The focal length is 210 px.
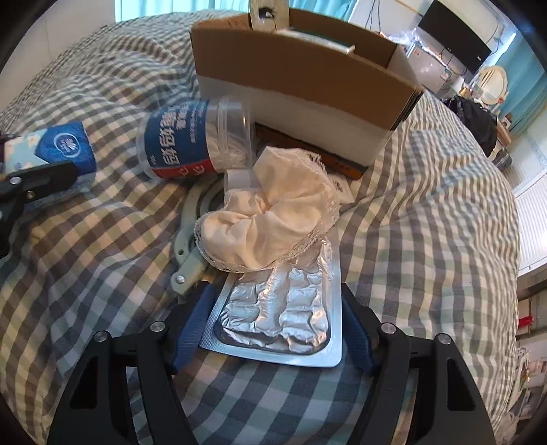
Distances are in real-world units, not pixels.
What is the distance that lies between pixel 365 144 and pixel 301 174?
69mm

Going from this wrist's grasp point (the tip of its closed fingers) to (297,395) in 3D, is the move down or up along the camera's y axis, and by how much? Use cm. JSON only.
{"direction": "down", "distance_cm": 3.1}

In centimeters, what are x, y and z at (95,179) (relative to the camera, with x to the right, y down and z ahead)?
(-14.0, -4.0, 11.9)

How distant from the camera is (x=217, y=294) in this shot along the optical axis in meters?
0.110

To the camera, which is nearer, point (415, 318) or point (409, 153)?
point (415, 318)

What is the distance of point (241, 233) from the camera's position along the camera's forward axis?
0.111m

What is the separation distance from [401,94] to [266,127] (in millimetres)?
116

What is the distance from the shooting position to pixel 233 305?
0.323ft

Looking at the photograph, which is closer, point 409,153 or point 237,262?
point 237,262

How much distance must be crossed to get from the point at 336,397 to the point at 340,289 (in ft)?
0.185

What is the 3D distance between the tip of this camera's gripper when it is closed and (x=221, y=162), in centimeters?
8.9

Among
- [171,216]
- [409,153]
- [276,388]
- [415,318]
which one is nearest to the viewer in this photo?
[276,388]

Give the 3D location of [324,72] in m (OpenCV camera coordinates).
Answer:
(0.032, -0.099, 0.102)

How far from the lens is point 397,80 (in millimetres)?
84

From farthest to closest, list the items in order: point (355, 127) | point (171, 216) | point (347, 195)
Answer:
point (347, 195) > point (171, 216) > point (355, 127)

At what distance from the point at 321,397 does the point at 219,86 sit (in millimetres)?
216

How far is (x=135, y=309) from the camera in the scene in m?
0.095

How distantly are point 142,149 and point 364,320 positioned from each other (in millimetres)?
170

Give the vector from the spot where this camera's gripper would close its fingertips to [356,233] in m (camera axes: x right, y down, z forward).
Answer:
(0.059, -0.034, 0.014)

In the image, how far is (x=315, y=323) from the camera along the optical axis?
0.291 ft

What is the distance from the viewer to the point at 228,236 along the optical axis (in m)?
0.113

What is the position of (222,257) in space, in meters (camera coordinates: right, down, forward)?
(-0.027, 0.015, 0.111)

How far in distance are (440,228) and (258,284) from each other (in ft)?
0.504

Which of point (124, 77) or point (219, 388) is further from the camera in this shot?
point (124, 77)

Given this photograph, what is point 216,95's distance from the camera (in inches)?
6.10

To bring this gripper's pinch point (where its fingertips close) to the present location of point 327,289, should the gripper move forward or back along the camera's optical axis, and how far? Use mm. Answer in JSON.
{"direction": "back", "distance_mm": 27}

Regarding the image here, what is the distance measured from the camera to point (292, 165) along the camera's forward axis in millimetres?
113
